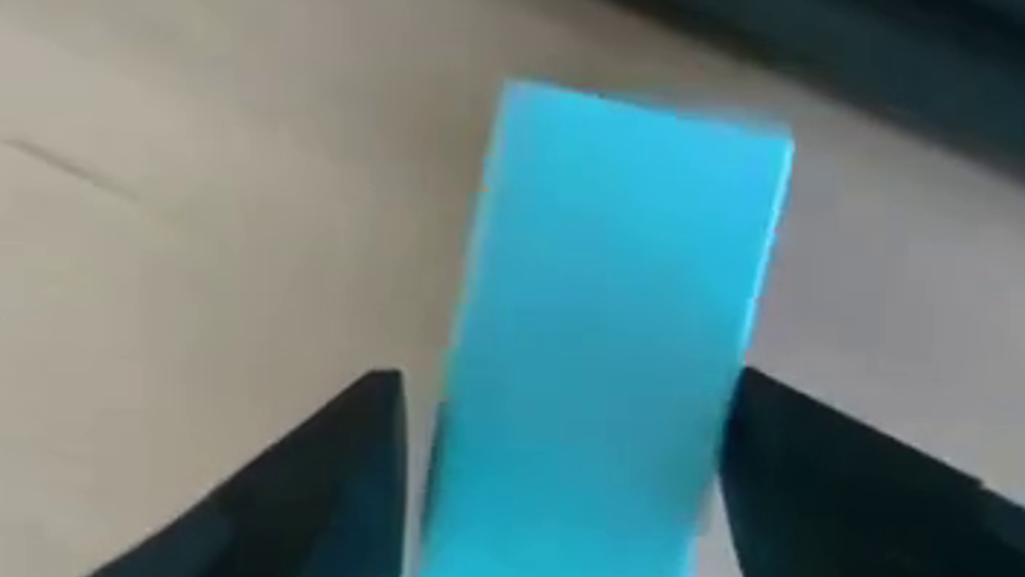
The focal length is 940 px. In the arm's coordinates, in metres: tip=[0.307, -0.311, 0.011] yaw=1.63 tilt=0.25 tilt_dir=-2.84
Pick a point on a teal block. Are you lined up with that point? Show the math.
Teal block: pixel (630, 205)
Going straight down, the gripper lands at: (552, 425)
Gap right in the image ≈ 0.008 m
Gap up in the image ≈ 0.026 m
Image right, in the arm's axes = (cos(yaw), sin(yaw)) = (cos(1.63), sin(1.63)) = (-0.059, 0.998)
Image up, in the arm's axes = (-sin(yaw), cos(yaw)) = (-0.998, -0.059)
Move = gap right × image right + gap up × image up = 0.008 × (-0.059, 0.998) + 0.026 × (-0.998, -0.059) = (-0.026, 0.006) m
Target = tip + move = (0.307, -0.311) + (-0.026, 0.006) = (0.281, -0.305) m
Distance to move = √((-0.026)² + 0.006²) = 0.027 m
Lined up (within 0.02 m)? 0.027 ≥ 0.02, so no
